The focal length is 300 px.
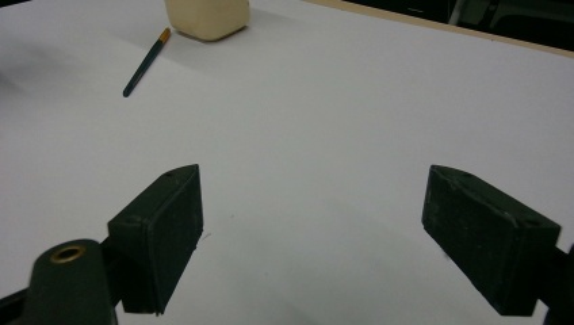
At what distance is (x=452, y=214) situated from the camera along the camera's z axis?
84mm

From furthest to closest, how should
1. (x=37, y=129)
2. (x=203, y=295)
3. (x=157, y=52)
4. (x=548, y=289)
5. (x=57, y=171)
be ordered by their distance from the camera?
(x=157, y=52) > (x=37, y=129) > (x=57, y=171) > (x=203, y=295) > (x=548, y=289)

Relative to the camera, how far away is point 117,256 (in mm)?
66

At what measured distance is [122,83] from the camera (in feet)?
0.951

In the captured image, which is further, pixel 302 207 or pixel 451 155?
pixel 451 155

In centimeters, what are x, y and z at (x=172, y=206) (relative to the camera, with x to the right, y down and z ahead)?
(-2.9, 1.1, 7.5)

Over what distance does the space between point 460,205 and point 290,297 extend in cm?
9.7

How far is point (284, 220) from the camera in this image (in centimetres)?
17.8

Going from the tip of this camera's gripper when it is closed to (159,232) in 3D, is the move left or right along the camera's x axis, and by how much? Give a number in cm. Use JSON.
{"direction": "left", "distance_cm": 3.8}

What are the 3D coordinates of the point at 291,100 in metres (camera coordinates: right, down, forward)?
(0.005, -0.056, 0.267)

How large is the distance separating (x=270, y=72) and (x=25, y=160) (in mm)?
217

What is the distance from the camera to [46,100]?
0.268 meters

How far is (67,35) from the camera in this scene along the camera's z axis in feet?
1.223

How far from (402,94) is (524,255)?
0.765 feet

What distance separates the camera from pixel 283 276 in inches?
6.03

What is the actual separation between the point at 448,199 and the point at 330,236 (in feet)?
0.304

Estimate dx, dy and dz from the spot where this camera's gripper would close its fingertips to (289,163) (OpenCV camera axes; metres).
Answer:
(-0.007, -0.006, 0.099)

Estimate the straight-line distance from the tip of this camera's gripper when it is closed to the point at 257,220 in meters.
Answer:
0.076

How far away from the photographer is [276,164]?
21.1cm

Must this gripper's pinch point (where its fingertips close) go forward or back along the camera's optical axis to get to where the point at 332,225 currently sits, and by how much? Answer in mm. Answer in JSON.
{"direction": "forward", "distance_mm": 63}

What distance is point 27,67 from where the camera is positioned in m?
0.314

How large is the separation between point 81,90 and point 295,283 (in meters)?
0.275

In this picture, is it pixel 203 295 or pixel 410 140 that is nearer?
pixel 203 295

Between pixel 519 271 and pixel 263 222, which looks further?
pixel 263 222

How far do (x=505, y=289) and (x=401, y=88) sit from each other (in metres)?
0.242

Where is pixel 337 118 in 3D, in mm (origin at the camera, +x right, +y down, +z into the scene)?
(43, -37, 249)

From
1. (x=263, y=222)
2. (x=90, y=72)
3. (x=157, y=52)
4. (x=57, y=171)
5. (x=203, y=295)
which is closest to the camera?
(x=203, y=295)
